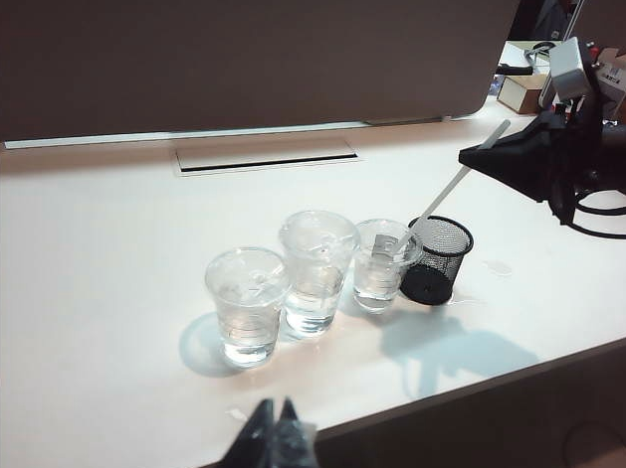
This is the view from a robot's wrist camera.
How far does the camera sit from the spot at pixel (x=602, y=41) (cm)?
116.1

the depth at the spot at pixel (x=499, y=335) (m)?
0.621

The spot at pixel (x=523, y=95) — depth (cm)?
125.7

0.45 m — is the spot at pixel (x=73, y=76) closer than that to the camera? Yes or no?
no

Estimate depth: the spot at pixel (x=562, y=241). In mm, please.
810

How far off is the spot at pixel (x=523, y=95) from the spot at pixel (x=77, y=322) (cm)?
122.1

